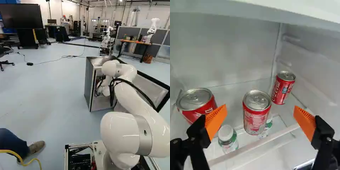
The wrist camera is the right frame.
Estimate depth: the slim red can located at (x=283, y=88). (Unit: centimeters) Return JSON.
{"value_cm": 23.8}
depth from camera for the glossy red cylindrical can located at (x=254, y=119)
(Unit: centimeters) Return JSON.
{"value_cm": 15.5}
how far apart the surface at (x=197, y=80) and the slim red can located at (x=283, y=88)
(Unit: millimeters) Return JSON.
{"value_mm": 304}
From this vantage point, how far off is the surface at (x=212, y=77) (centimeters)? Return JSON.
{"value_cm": 33.5}
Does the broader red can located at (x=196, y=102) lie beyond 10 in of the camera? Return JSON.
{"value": false}
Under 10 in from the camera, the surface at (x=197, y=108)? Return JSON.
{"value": true}
